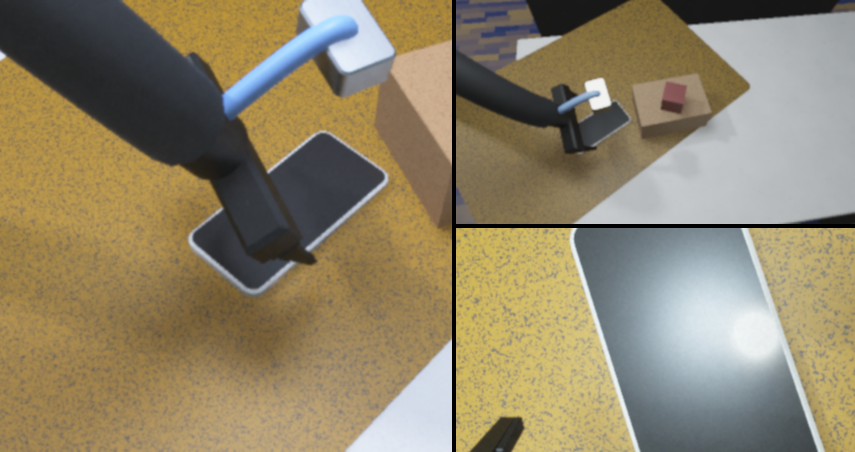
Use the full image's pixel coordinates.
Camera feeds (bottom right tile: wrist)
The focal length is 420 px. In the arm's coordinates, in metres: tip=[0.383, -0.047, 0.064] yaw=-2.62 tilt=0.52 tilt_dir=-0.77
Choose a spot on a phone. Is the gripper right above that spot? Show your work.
Phone: at (704, 370)
Where the gripper would land: (712, 407)
Offset right in the picture ≈ -0.003 m
Offset up in the picture ≈ 0.015 m
Picture right, in the arm's axes = (cos(yaw), sin(yaw)) = (cos(-2.62), sin(-2.62)) = (-0.867, -0.498)
Picture up, in the arm's axes = (-sin(yaw), cos(yaw)) = (0.498, -0.867)
Move = offset right * picture right + offset up * picture up = -0.003 * (-0.867, -0.498) + 0.015 * (0.498, -0.867) = (0.010, -0.012) m
Target = tip + move = (0.383, -0.047) + (0.010, -0.012) = (0.393, -0.059) m
Length of the move = sqrt(0.010^2 + (-0.012)^2) = 0.016 m
Lined up (within 0.02 m)? 0.016 < 0.02, so yes
